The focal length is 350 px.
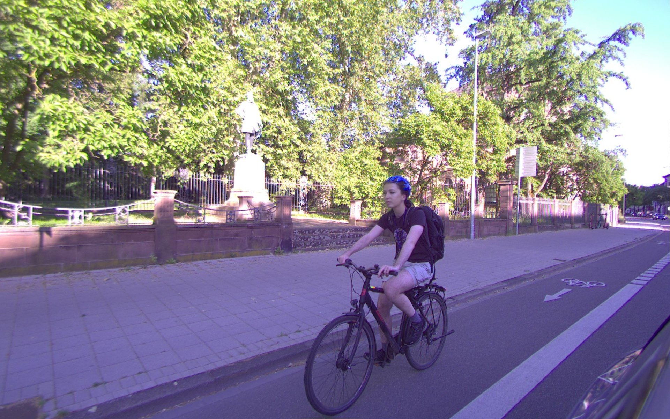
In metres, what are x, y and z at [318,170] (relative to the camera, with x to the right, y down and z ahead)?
(-1.03, -2.79, 28.60)

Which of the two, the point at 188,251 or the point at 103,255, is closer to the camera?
the point at 103,255

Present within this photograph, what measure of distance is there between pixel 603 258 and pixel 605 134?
20.9m

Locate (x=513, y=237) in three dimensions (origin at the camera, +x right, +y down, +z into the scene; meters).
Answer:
(8.25, 1.40, 15.63)

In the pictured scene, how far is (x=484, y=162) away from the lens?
52.8 feet

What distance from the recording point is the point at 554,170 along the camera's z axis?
31.8 meters

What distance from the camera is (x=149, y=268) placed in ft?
21.6

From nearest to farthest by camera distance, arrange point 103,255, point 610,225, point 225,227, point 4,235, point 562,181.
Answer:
point 4,235
point 103,255
point 225,227
point 610,225
point 562,181

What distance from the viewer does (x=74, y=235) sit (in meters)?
6.23

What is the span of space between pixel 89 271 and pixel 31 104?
2761mm

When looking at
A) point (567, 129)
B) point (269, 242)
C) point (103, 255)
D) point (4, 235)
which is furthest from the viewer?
point (567, 129)

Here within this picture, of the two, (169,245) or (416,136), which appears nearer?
(169,245)

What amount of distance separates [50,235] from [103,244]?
2.61 feet

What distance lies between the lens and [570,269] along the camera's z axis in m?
9.02

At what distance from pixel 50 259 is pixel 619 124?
36535 millimetres

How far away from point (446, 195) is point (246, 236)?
1314 centimetres

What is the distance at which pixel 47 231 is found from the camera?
19.6 feet

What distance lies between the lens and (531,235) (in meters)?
17.2

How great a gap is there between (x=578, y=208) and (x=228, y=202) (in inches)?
1008

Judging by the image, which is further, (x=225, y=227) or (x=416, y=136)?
(x=416, y=136)

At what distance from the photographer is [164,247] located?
7158 millimetres

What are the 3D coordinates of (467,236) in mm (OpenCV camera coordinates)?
(5979, 1324, 15177)

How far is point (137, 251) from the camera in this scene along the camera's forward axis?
6.89 meters
